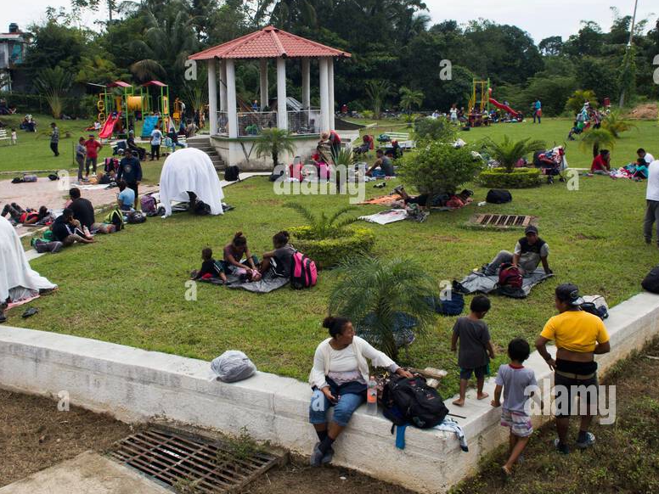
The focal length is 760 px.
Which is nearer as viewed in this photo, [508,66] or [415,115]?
[415,115]

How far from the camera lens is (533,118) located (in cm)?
4293

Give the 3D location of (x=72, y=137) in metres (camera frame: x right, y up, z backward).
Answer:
(-12.37, 5.30, -36.43)

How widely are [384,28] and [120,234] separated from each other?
41.9m

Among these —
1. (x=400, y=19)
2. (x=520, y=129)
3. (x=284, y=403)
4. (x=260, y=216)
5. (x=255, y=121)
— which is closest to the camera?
(x=284, y=403)

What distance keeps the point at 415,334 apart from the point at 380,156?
1525cm

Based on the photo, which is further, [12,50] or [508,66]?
[508,66]

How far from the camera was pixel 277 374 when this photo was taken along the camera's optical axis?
7.24 metres

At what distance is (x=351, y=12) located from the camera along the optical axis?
5221 cm

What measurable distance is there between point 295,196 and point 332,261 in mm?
7704

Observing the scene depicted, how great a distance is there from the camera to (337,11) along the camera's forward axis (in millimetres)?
52074

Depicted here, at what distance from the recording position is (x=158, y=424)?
290 inches

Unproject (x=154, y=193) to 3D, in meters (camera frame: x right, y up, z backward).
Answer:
(-4.26, 1.29, -18.44)

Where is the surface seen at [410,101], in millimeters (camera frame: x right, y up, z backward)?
(5056, 9087, -47379)

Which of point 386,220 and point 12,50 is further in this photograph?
point 12,50

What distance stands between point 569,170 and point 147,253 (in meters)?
12.4

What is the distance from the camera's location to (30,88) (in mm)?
47560

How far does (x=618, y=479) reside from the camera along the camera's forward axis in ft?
19.2

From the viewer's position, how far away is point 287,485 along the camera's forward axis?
6238 mm

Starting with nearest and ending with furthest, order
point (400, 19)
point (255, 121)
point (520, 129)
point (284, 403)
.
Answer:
1. point (284, 403)
2. point (255, 121)
3. point (520, 129)
4. point (400, 19)

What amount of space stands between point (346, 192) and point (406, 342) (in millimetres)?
11986

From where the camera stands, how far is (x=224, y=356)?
715 centimetres

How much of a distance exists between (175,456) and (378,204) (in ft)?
35.3
